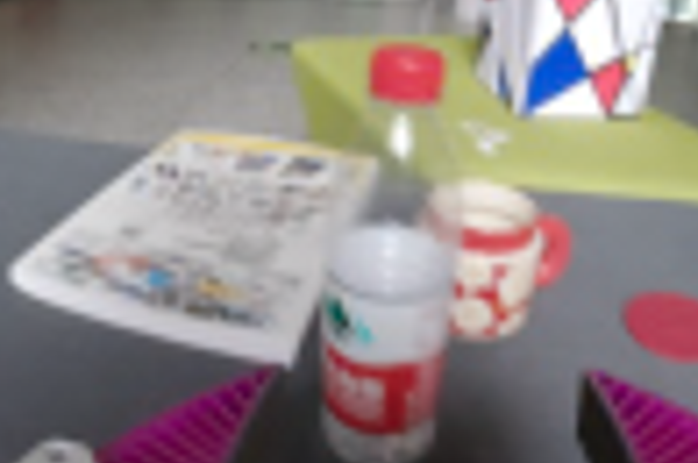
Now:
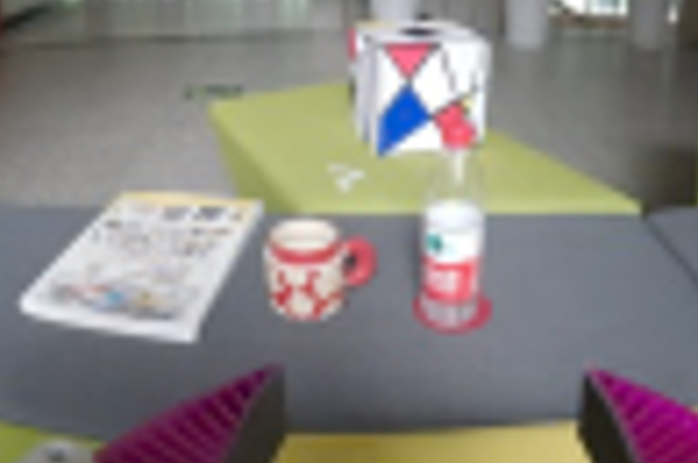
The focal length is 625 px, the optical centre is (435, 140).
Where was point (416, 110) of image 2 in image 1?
[574, 63]
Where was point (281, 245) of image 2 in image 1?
[457, 220]
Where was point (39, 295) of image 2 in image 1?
[41, 264]
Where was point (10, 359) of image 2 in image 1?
out of view
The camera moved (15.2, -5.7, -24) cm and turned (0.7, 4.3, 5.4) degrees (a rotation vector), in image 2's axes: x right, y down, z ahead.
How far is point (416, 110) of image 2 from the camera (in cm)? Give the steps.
Same point in image 1: (574, 63)
Lens distortion: small
Corrected for the turn = (574, 63) rotated by (-0.7, -4.3, -5.4) degrees = (518, 61)
Parallax in x = 518 − 416 = 102 px
Pixels from centre = 518 − 435 = 83 px
Depth = (focal length × move right − pixels from centre × move ahead) / parallax = (625 × 15.2 − 83 × (-24)) / 102 = (9500 − (-1992)) / 102 = 11492 / 102 = 112.7 cm
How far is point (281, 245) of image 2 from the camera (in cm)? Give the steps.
Same point in image 1: (457, 220)
Lens distortion: small
Corrected for the turn = (457, 220) rotated by (-0.7, -4.3, -5.4) degrees = (418, 228)
Parallax in x = 418 − 281 = 137 px
Pixels from centre = 418 − 435 = -17 px
Depth = (focal length × move right − pixels from centre × move ahead) / parallax = (625 × 15.2 − (-17) × (-24)) / 137 = (9500 − 408) / 137 = 9092 / 137 = 66.4 cm
